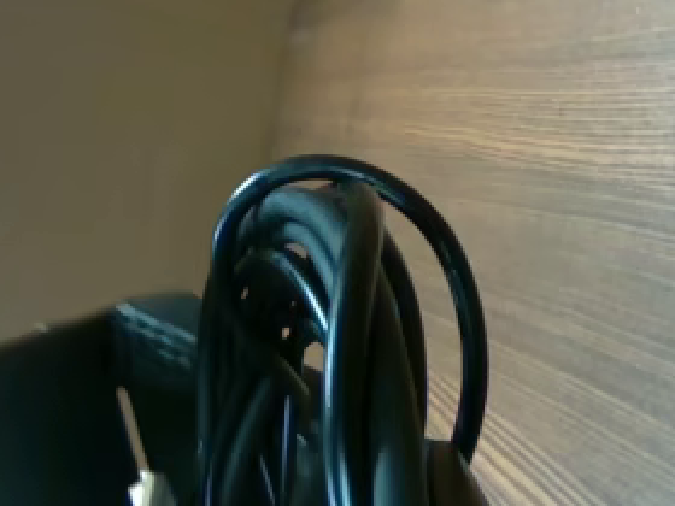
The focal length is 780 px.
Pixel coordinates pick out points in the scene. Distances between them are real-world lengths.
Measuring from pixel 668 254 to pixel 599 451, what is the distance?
8.2cm

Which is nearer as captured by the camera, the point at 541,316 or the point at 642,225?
the point at 642,225

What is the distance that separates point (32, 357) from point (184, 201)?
68.0cm

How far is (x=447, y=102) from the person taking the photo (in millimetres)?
464

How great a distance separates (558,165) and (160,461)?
0.225 meters

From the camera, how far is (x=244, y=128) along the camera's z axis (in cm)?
85.3

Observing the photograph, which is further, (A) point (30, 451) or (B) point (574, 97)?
(B) point (574, 97)

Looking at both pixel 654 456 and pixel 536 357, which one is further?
pixel 536 357

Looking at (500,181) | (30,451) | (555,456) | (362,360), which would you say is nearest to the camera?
(362,360)

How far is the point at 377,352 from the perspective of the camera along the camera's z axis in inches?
3.39

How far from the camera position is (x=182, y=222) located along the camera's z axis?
859 millimetres

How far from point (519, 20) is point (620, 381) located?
19.9 centimetres

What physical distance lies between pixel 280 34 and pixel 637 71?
1.945ft

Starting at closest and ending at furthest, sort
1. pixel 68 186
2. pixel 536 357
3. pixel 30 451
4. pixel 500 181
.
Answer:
1. pixel 30 451
2. pixel 536 357
3. pixel 500 181
4. pixel 68 186

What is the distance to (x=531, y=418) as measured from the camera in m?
0.345

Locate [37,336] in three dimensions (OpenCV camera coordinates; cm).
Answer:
(-6.9, 1.9, 18.9)

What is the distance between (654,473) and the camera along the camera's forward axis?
27.2 cm

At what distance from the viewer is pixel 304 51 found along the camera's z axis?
773 millimetres

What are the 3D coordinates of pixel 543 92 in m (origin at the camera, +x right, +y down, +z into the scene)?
(0.100, -0.077, 0.365)

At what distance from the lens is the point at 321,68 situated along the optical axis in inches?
28.03

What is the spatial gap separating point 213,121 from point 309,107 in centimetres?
15.2

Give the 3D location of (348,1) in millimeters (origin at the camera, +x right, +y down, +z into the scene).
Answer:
(10, -220, 669)

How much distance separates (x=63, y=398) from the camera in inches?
7.55
